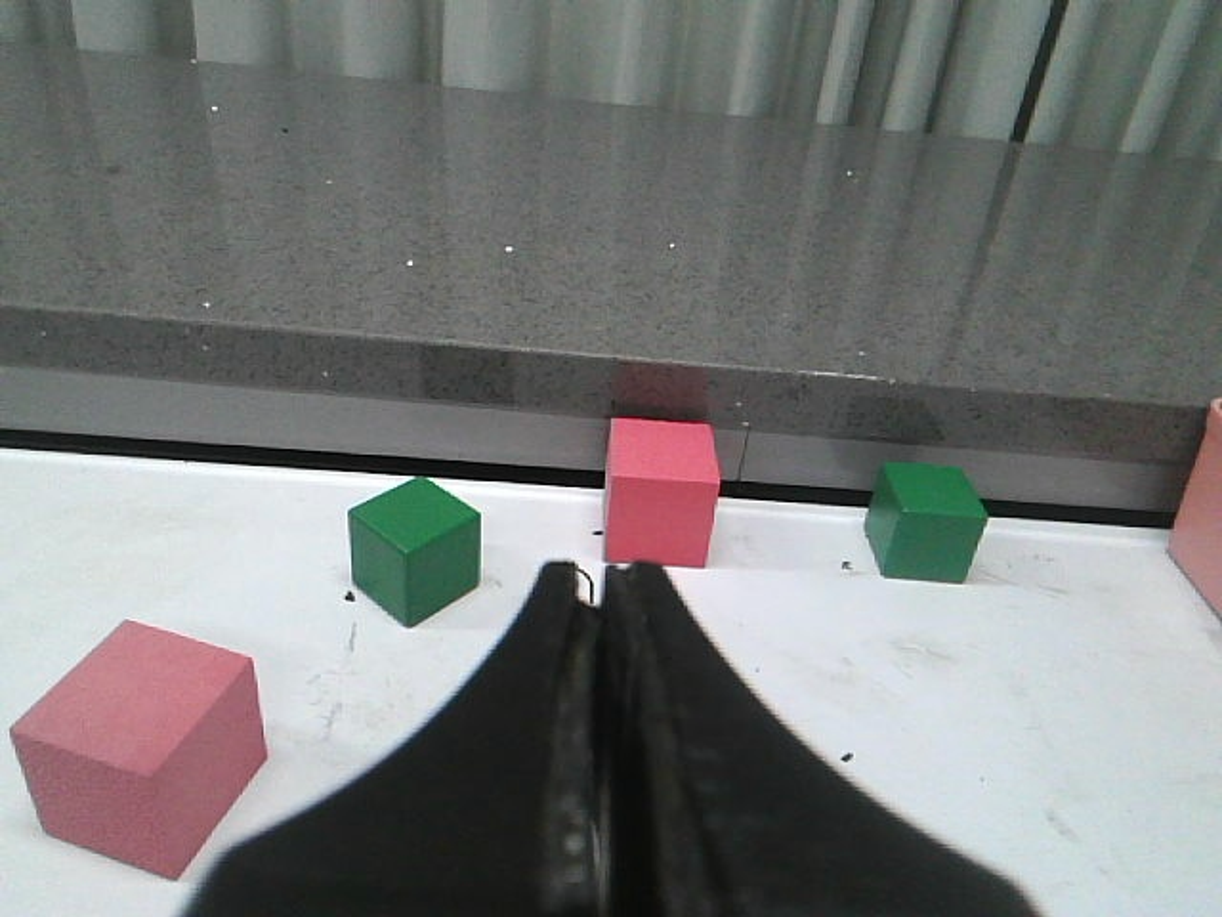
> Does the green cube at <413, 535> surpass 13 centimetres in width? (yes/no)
No.
